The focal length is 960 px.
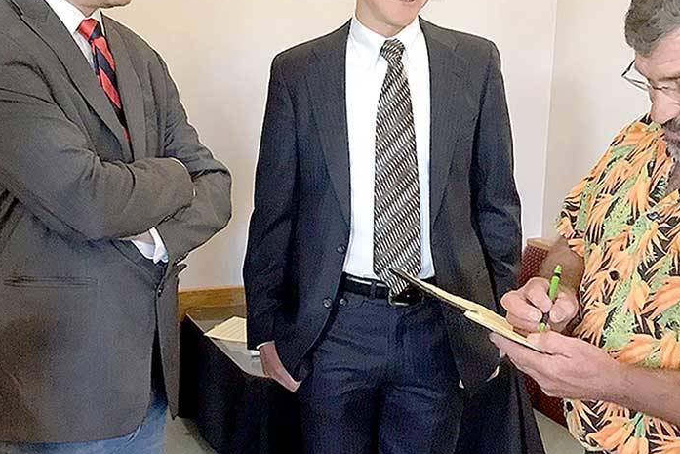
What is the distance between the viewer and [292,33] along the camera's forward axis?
289 centimetres

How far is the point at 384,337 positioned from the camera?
1.97m

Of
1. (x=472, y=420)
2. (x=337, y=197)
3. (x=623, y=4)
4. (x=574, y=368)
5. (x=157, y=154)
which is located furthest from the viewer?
(x=623, y=4)

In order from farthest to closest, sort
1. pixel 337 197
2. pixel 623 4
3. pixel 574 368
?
1. pixel 623 4
2. pixel 337 197
3. pixel 574 368

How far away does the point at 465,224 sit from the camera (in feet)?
6.75

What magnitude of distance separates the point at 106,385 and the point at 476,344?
83cm

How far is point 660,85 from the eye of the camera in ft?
4.45

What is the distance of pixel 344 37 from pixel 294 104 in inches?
7.0

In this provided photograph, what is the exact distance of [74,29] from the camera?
5.13 ft

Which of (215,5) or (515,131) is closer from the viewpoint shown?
(215,5)

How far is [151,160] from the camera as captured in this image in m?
1.53

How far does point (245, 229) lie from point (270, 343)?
0.90 metres

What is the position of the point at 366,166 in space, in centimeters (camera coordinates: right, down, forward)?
(5, -13, 202)

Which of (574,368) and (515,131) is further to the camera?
(515,131)

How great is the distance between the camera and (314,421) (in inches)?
80.0

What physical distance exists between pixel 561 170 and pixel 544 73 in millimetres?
322

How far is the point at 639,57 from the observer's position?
1.38 m

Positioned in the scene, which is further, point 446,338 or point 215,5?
point 215,5

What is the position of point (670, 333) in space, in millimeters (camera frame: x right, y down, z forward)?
(438, 142, 1334)

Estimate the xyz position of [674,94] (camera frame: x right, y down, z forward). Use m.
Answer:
(0.45, -0.18, 1.35)

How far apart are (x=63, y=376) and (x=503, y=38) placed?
2.14 meters

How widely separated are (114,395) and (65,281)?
0.67 feet

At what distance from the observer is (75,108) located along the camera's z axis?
58.7 inches
